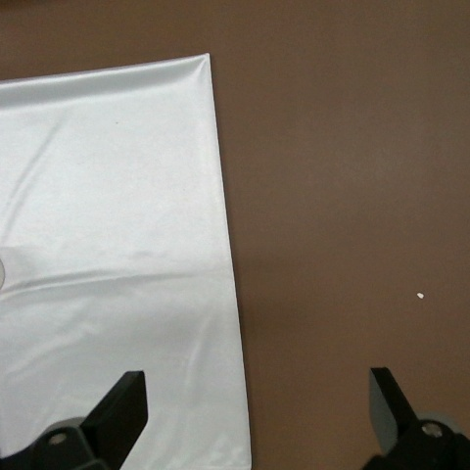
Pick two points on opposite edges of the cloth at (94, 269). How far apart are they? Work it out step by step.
Physical size: about 38.0 cm
Edges: (6, 275), (231, 261)
Size in pixels = sqrt((231 - 6)^2 + (275 - 261)^2) = 225 px
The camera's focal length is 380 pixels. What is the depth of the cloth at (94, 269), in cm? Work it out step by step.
Distance = focal length * physical size / size in pixels = 380 * 38.0 / 225 = 64.2 cm
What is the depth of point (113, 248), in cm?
61.7
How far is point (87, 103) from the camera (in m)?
0.600
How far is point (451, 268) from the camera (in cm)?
59.6
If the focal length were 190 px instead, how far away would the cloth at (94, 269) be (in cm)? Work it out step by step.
Distance = focal length * physical size / size in pixels = 190 * 38.0 / 225 = 32.1 cm
